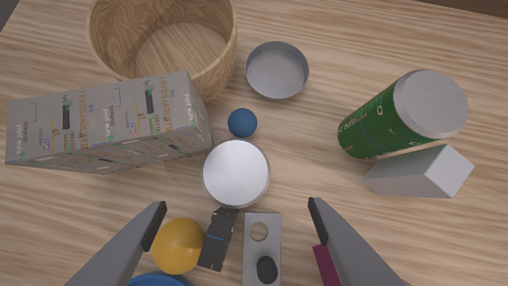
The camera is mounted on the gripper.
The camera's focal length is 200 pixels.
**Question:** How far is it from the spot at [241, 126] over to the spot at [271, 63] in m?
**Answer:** Roughly 0.123 meters.

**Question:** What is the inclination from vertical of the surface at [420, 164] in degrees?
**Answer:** Roughly 0°.

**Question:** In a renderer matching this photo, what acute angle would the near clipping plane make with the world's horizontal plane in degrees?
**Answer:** Roughly 13°.

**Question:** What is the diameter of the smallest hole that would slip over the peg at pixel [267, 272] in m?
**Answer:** Roughly 0.023 meters.

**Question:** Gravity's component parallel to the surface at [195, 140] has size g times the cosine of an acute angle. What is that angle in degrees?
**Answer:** Roughly 0°.

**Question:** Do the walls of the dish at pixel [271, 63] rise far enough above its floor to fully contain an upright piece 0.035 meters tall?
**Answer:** No.

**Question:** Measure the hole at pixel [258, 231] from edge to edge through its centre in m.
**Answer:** Roughly 0.023 meters.

